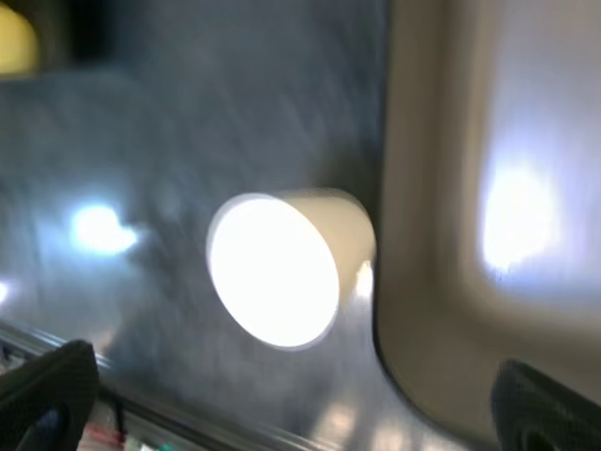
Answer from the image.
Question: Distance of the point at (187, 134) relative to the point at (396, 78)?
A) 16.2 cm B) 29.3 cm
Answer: A

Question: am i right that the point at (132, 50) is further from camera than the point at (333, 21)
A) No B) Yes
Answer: B

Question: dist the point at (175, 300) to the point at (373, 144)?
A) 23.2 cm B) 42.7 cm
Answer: A

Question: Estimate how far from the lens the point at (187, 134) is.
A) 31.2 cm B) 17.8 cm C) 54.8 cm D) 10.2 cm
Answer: A

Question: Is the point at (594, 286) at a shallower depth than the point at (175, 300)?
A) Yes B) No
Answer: A

